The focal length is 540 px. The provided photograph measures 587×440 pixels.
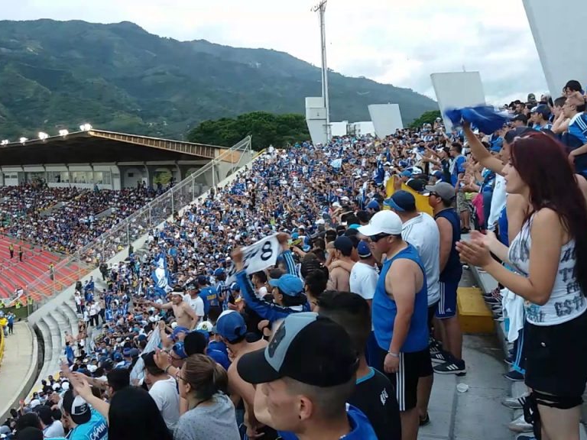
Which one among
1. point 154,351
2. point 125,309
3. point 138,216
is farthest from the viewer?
point 138,216

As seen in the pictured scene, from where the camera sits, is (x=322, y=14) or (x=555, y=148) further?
(x=322, y=14)

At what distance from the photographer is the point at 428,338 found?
301cm

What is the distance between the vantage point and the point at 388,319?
115 inches

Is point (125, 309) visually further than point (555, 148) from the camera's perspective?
Yes

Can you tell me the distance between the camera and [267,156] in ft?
101

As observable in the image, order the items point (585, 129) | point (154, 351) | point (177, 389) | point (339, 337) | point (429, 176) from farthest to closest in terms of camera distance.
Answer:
1. point (429, 176)
2. point (585, 129)
3. point (154, 351)
4. point (177, 389)
5. point (339, 337)

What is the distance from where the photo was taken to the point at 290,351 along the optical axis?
1.38m

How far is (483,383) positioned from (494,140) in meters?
4.27

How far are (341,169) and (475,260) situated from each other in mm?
17807

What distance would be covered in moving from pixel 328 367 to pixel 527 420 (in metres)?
1.53

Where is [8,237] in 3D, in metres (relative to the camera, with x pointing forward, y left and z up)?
(37.07, 19.57, -1.18)

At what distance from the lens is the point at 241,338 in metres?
3.06

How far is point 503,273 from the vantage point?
2039mm

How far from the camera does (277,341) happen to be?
142 centimetres

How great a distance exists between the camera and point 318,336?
1.38 meters

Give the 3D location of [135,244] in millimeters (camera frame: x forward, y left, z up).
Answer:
(23571, 6903, -1086)

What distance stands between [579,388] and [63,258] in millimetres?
30363

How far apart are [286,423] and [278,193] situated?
64.5 ft

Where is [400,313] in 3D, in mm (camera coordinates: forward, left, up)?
(2766, -556, -484)

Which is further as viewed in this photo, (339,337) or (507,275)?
(507,275)

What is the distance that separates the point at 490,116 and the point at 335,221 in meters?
4.88

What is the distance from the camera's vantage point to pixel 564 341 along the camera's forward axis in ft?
6.88
